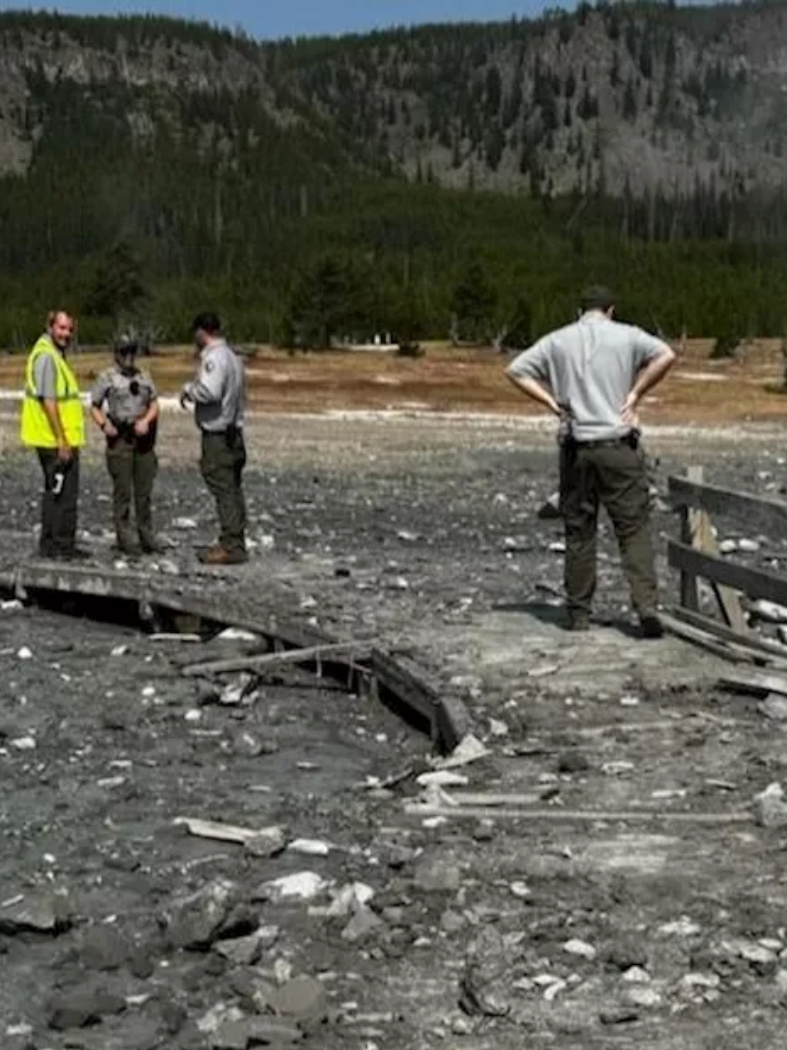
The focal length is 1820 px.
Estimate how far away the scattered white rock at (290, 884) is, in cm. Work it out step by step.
Opposite edges: (263, 895), (328, 882)
True span ~ 25.0 cm
Span in the image = sqrt((328 - 263)**2 + (895 - 882)**2) = 66 px
Depth = focal length * true span / span in the image = 1820 * 25.0 / 66 = 689.4 cm
